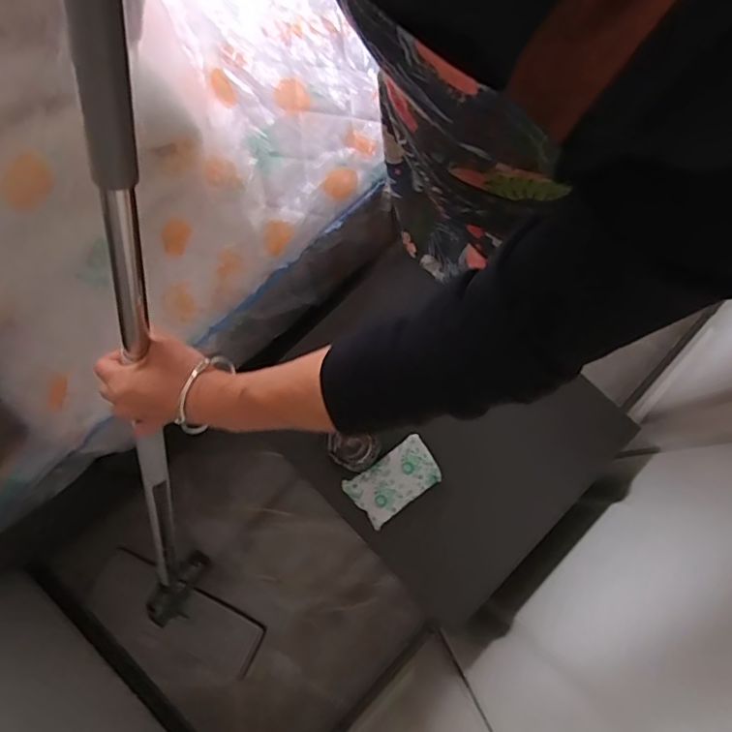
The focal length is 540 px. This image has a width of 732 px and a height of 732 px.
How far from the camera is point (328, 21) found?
88.2 centimetres

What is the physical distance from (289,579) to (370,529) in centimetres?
40.9

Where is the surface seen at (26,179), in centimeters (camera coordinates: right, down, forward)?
(-34.1, -18.8, 54.7)

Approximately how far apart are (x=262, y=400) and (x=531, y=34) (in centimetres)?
29.1

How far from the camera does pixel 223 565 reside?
3.962 ft

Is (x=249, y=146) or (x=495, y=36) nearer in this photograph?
(x=495, y=36)

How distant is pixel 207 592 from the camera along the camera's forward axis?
115.2cm

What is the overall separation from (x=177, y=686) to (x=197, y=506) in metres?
0.328

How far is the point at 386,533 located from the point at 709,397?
50.3cm

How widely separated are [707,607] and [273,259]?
0.636 m

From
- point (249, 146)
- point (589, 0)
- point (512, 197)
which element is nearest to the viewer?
point (589, 0)

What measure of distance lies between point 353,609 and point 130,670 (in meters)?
0.445

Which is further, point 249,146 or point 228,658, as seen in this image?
point 228,658

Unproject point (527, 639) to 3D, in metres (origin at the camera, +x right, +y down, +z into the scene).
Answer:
(0.202, 0.342, 0.679)

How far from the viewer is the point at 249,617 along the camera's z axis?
1.125 m

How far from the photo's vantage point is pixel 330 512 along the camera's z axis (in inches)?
44.99

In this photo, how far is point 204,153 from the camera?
77.6 centimetres

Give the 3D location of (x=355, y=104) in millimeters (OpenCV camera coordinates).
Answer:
(-16, -414, 858)

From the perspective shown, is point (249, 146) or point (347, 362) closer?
point (347, 362)

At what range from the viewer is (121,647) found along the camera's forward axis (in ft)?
3.359

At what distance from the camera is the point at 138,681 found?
0.998m

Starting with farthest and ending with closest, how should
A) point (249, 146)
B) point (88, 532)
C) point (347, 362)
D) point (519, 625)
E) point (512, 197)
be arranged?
point (88, 532)
point (249, 146)
point (519, 625)
point (512, 197)
point (347, 362)

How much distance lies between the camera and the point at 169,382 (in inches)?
16.97
